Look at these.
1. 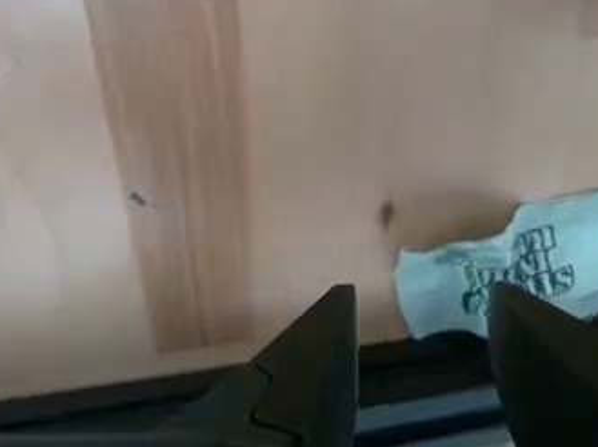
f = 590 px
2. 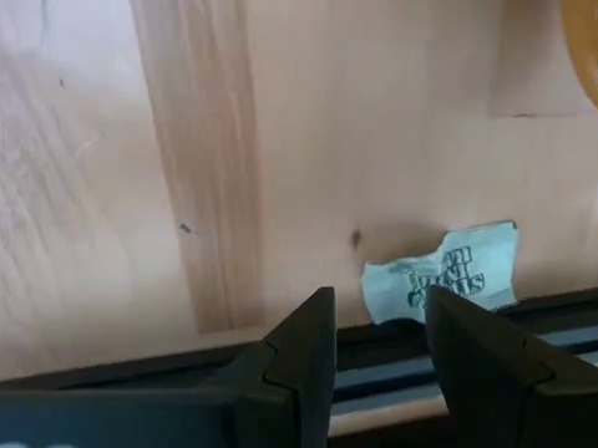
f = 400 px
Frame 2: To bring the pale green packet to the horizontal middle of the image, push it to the left.
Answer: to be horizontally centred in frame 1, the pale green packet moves left.
